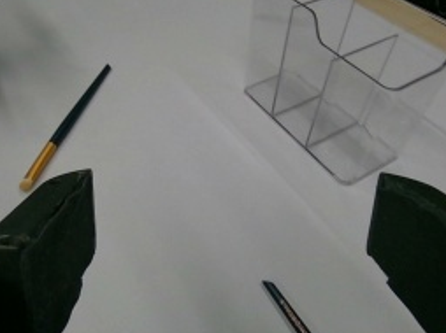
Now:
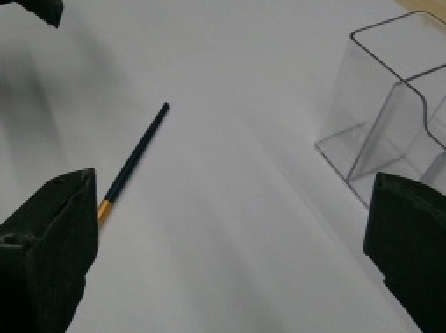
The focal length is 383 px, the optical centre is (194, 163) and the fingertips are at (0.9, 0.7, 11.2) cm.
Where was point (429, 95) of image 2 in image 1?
[321, 13]
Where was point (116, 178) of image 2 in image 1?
[61, 124]
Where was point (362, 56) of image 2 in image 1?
out of view
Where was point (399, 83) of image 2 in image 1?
[297, 6]
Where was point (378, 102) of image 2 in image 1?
[283, 29]
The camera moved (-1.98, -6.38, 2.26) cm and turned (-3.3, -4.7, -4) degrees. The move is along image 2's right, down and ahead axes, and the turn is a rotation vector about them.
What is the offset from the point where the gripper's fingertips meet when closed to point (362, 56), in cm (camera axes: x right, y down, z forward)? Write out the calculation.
Match in image 1: out of view, so can't triangulate
Estimated depth ≈ 22.0 cm
Right of the camera = (x - centre x) × depth / focal length = (362 - 194) × 22.0 / 383 = 9.7 cm
Down from the camera = (y - centre y) × depth / focal length = (56 - 163) × 22.0 / 383 = -6.1 cm
From the fingertips = (right, down, depth) - fingertips = (9.7, -6.1, 22.0) - (0.9, 0.7, 11.2) = (8.8, -6.8, 10.8) cm
Between the fingers? no
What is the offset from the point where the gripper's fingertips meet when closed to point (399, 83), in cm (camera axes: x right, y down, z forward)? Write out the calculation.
Match in image 1: (297, 6)
Lens distortion: small
With the camera's turn undone = (297, 6) rotated by (3.3, 4.7, 4) degrees = (347, -16)
Disparity in y = -16 - 83 = -99 px
Pixels from centre = -16 - 163 = -179 px
Depth = (focal length × move down - pixels from centre × move ahead) / disparity = (383 × (-6.38) - (-179) × 2.26) / (-99) = (-2443.54 - (-404.54)) / (-99) = -2039 / (-99) = 20.6 cm
Right of the camera = (x - centre x) × depth / focal length = (399 - 194) × 20.6 / 383 = 11.0 cm
Down from the camera = (y - centre y) × depth / focal length = (83 - 163) × 20.6 / 383 = -4.3 cm
From the fingertips = (right, down, depth) - fingertips = (11.0, -4.3, 20.6) - (0.9, 0.7, 11.2) = (10.1, -5.0, 9.4) cm
Between the fingers? no
